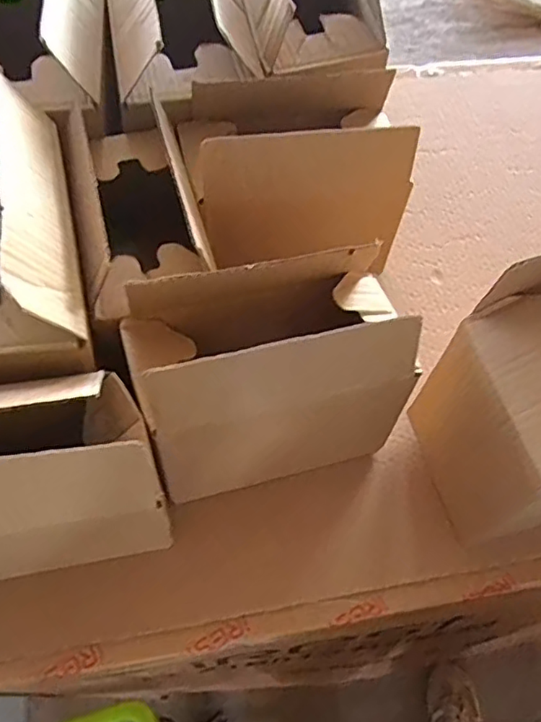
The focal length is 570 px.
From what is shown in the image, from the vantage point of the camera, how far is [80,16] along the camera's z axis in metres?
0.525

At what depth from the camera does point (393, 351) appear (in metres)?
0.396

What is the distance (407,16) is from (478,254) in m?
2.288

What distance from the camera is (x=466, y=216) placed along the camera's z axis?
0.690 metres

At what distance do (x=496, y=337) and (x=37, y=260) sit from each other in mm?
310

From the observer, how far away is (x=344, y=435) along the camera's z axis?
1.521 feet

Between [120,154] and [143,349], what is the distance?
20.8 cm

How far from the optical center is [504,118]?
78.2 centimetres

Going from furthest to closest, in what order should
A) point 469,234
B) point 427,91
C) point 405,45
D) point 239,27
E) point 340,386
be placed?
point 405,45, point 427,91, point 469,234, point 239,27, point 340,386

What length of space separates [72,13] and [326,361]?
15.60 inches

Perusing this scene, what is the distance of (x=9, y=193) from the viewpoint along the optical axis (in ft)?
1.230

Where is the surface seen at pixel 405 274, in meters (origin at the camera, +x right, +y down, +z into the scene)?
(0.150, -0.096, 0.641)

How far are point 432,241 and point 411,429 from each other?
24.7 centimetres

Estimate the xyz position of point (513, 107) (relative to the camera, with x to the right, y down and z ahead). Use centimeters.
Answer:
(33.7, -35.1, 79.5)

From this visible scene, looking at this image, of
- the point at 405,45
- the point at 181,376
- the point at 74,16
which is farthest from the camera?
the point at 405,45

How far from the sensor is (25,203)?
0.389 meters

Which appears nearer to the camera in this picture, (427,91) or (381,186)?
(381,186)

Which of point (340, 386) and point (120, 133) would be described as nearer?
point (340, 386)

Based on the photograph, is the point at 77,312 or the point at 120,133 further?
the point at 120,133

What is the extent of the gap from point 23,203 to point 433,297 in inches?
16.65

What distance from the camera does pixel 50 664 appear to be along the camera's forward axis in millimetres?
426

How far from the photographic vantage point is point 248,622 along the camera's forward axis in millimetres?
451

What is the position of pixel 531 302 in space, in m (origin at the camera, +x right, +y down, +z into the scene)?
(0.173, -0.039, 0.380)
